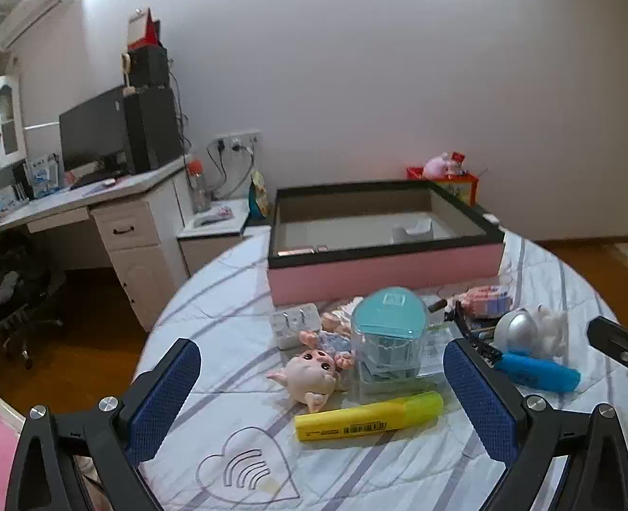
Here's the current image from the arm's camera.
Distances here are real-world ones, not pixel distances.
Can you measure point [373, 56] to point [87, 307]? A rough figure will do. Around 218 centimetres.
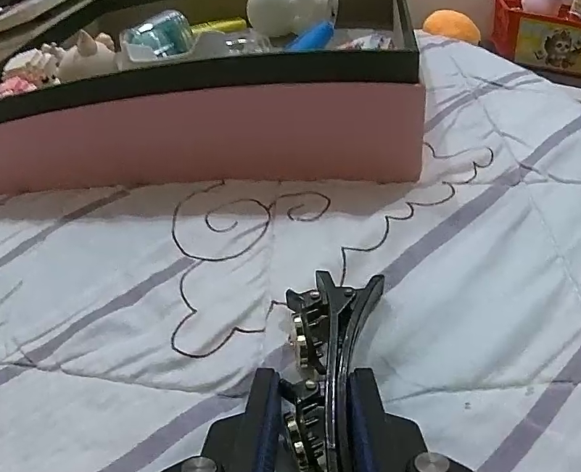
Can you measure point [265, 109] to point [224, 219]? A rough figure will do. Around 5 centimetres.
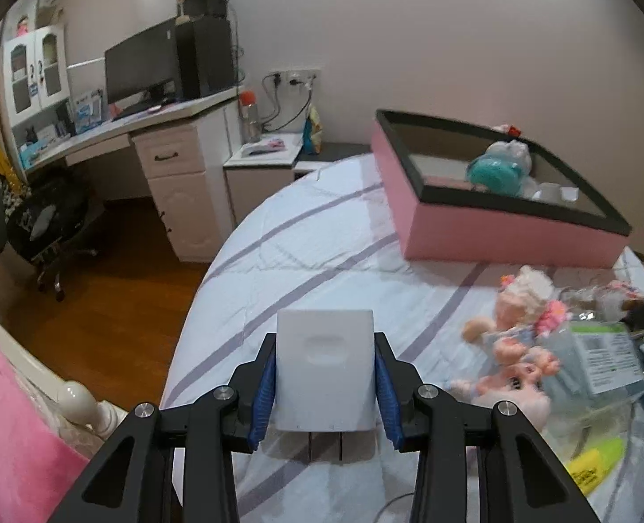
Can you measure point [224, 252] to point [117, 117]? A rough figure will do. Around 154 centimetres.
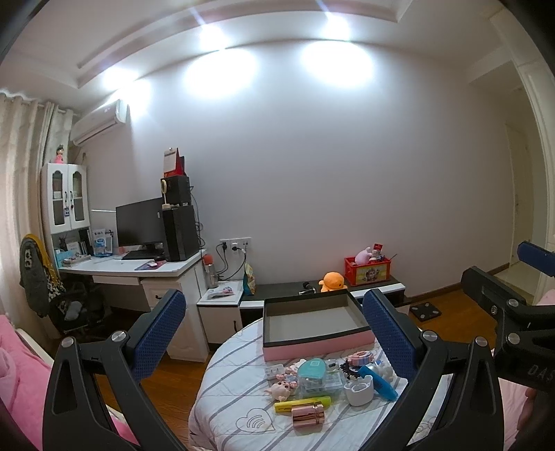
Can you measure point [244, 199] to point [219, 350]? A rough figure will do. Around 125 centimetres.
